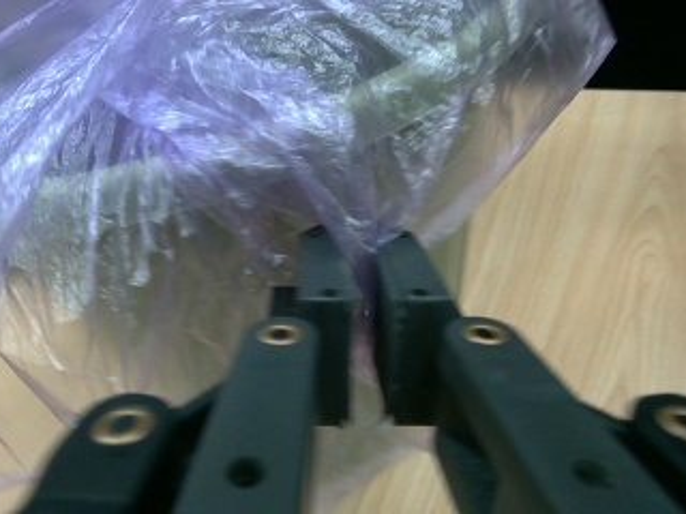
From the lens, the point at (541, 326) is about twenty-eight centimetres away.
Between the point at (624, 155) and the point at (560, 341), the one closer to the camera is the point at (560, 341).
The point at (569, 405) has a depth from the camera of six centimetres.
